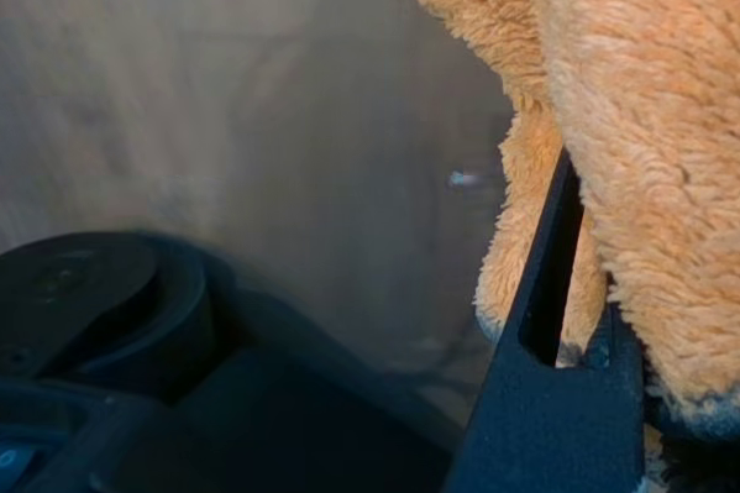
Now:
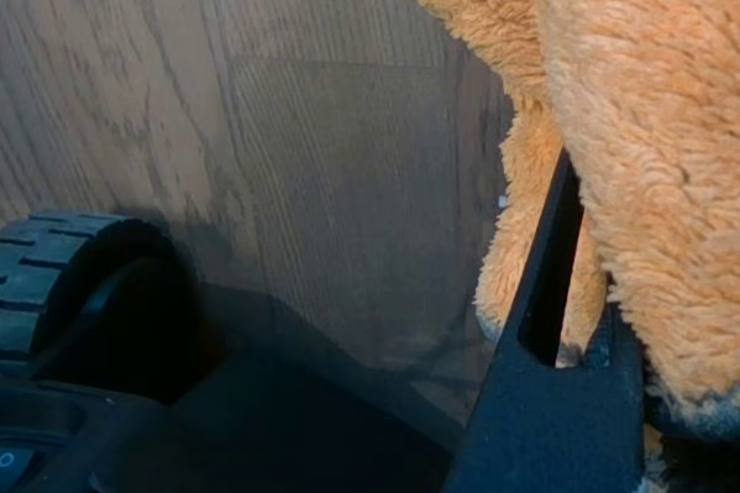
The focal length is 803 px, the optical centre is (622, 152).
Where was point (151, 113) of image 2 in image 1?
[113, 92]
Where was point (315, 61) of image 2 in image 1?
[275, 38]
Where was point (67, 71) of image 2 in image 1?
[28, 49]
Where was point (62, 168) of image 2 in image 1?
[26, 149]
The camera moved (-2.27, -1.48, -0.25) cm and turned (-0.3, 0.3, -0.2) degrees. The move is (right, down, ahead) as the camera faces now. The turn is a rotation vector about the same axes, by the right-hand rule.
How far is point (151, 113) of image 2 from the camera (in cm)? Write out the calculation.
Same point in image 1: (113, 92)
Lens distortion: small
Corrected for the turn = (113, 92) rotated by (0.3, -0.3, 0.2) degrees = (107, 86)
Shift in x = 107 - 151 = -44 px
Pixels from centre = 107 - 622 = -515 px
Depth = (focal length * move right - pixels from centre * move ahead) / shift = (803 * (-2.27) - (-515) * (-0.25)) / (-44) = (-1822.81 - 128.75) / (-44) = -1951.56 / (-44) = 44.4 cm
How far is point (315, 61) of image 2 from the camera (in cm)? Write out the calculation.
Same point in image 1: (275, 38)
Lens distortion: small
Corrected for the turn = (275, 38) rotated by (0.3, -0.3, 0.2) degrees = (270, 32)
Shift in x = 270 - 315 = -45 px
Pixels from centre = 270 - 622 = -352 px
Depth = (focal length * move right - pixels from centre * move ahead) / shift = (803 * (-2.27) - (-352) * (-0.25)) / (-45) = (-1822.81 - 88) / (-45) = -1910.81 / (-45) = 42.5 cm
